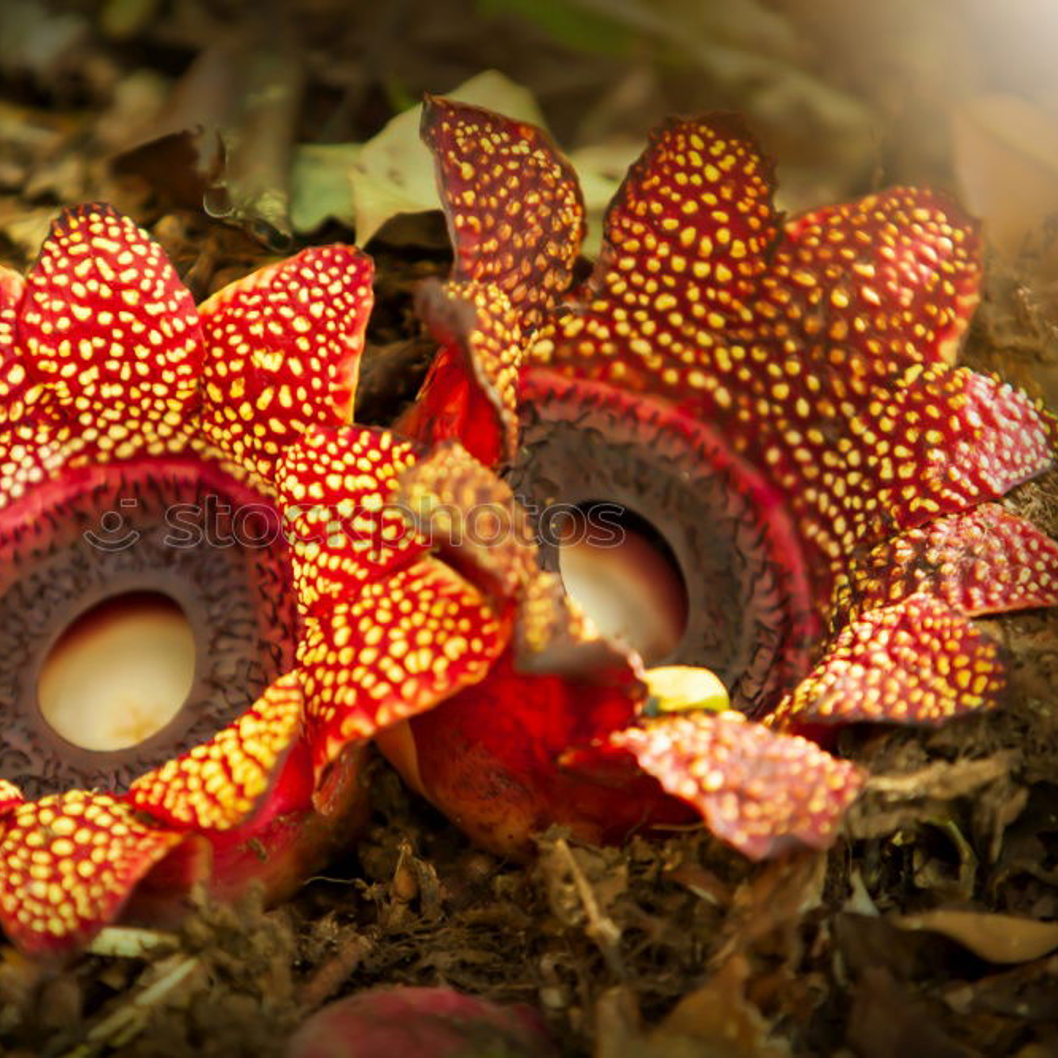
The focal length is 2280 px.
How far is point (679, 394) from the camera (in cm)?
38.4
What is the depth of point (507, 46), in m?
0.447
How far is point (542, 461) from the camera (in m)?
0.383
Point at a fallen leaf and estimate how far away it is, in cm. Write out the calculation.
Pixel: (410, 161)
Edges: (353, 210), (512, 81)
Size in pixels = √((512 − 353)² + (210 − 81)²) = 205 px
Actual size ≈ 3.6 cm
Depth = focal length × actual size ÷ size in pixels = 2280 × 3.6 ÷ 205 = 40.0 cm
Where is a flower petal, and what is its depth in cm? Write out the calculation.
Pixel: (736, 779)
Edges: (567, 753), (847, 807)
Size in pixels = √((847 − 567)² + (807 − 753)²) = 285 px
Actual size ≈ 3.8 cm
Depth = focal length × actual size ÷ size in pixels = 2280 × 3.8 ÷ 285 = 30.4 cm
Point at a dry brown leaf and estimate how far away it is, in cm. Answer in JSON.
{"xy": [992, 933], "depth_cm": 31.7}
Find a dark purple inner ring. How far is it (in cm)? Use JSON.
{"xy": [86, 579], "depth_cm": 37.8}
